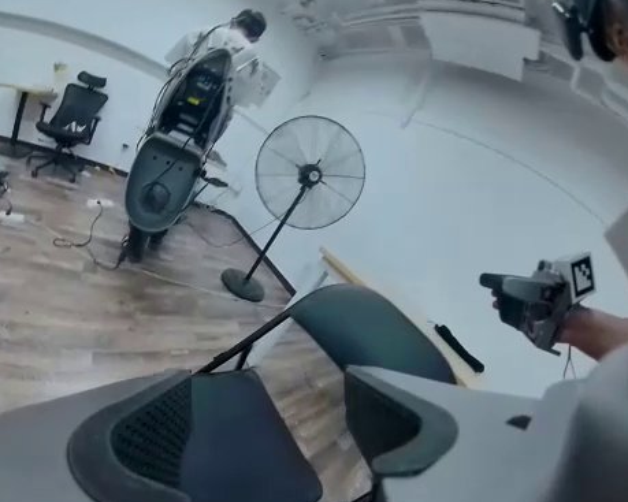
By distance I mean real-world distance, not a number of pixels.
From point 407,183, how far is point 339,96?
5.747 feet

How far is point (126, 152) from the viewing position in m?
1.950

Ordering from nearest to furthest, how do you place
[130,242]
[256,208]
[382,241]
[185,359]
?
[185,359], [130,242], [382,241], [256,208]

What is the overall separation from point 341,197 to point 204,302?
1255 millimetres

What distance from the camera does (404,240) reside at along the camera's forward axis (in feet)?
5.757

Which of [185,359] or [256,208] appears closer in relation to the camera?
[185,359]

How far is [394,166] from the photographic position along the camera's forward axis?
6.435 feet

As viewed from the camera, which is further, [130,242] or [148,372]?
[130,242]

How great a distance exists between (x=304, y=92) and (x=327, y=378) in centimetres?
390.5

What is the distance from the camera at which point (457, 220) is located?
5.072 ft

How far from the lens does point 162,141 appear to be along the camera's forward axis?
2.528ft

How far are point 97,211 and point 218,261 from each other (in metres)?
1.205

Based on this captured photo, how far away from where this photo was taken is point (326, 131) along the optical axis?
1387 millimetres

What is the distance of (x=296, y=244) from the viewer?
2396 millimetres

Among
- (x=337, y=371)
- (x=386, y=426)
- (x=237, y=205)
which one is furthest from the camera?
(x=237, y=205)

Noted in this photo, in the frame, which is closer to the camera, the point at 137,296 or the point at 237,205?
the point at 137,296

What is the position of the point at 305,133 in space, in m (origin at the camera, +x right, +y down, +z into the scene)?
(-0.033, -0.816, 1.360)

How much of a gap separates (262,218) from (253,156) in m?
1.105

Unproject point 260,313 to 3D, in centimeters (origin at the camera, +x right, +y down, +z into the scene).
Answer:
(-41.8, 50.4, 155.5)

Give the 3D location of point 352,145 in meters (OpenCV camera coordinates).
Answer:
(0.292, -0.759, 1.453)

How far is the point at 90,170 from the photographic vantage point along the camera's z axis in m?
1.593

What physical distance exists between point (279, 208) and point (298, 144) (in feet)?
1.570

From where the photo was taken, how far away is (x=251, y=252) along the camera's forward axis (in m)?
2.616
